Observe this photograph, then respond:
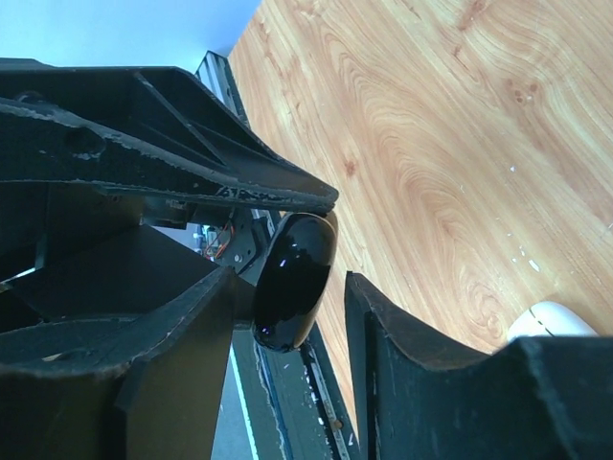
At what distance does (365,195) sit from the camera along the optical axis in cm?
39.7

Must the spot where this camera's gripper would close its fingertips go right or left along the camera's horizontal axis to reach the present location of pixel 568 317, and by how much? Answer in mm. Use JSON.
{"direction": "right", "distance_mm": 161}

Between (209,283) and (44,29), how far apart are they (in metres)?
0.680

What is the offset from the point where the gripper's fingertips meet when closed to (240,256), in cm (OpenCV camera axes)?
(-7.9, 1.7, 38.6)

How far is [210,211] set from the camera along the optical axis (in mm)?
534

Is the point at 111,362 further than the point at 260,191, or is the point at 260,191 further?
the point at 260,191

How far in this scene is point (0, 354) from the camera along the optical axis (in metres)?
0.119

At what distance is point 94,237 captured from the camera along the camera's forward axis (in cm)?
16.2

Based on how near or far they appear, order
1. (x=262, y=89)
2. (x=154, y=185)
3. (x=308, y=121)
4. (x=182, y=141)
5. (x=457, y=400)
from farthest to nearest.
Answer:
(x=262, y=89) → (x=308, y=121) → (x=182, y=141) → (x=154, y=185) → (x=457, y=400)

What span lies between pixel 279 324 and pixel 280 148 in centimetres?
40.4

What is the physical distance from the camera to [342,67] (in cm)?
44.4

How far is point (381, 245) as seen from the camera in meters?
0.375

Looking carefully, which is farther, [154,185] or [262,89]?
[262,89]

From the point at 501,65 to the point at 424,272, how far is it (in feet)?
0.557

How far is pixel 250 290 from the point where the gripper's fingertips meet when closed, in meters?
0.031

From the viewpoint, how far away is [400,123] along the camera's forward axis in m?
0.375

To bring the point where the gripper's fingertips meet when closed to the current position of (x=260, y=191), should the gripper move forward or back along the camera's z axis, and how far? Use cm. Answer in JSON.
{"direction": "back", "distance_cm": 1.8}

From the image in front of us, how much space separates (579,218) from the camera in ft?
0.845

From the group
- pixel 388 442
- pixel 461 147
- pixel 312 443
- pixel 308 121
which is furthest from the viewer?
pixel 308 121

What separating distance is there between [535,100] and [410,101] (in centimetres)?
11.0

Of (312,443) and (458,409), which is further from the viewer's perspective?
(312,443)

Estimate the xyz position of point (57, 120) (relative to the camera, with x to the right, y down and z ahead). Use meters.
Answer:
(-0.060, -0.027, 0.099)

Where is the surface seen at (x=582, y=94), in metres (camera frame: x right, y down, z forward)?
(0.180, -0.088, 0.265)

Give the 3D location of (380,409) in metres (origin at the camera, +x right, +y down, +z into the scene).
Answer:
(0.015, 0.036, 0.083)

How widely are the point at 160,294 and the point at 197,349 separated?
0.065 m

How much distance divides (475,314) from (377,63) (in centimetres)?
25.5

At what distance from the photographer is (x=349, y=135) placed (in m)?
0.425
